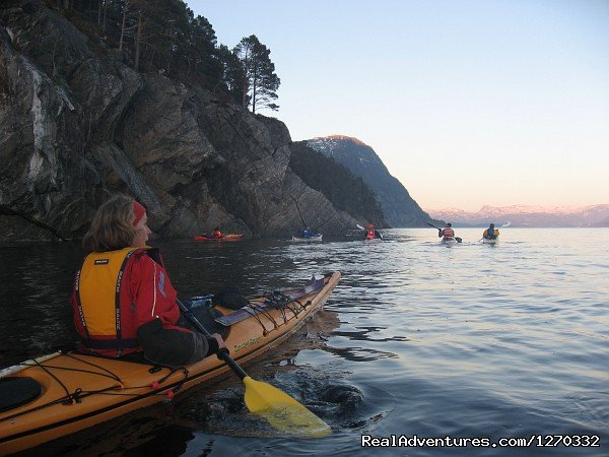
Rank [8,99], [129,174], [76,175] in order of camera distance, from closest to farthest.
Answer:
[8,99], [76,175], [129,174]

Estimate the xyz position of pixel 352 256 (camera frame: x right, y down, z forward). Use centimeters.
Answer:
(258, 149, 2577)

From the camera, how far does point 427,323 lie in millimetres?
9398

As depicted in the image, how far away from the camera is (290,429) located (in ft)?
15.1

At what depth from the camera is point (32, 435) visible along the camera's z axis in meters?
3.92

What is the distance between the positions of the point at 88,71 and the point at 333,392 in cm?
3199

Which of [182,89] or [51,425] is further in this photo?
[182,89]

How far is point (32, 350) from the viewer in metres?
6.83

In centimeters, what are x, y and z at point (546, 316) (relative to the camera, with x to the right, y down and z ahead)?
(509, 185, 1012)

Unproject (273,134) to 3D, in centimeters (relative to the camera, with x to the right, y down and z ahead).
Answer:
(-372, -1129, 5784)

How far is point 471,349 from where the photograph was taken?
7527 mm

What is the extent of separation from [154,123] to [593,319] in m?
36.8

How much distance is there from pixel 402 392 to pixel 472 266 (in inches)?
619

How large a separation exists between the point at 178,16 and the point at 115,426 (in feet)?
169

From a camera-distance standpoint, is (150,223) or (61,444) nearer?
(61,444)

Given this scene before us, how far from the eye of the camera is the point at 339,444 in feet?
14.3

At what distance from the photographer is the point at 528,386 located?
5.88 meters

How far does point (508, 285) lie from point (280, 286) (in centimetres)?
698

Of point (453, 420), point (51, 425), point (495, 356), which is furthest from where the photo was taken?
point (495, 356)

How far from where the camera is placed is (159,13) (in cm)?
4591

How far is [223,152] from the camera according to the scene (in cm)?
5141

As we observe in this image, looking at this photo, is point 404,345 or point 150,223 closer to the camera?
point 404,345

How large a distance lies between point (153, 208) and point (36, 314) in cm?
2860
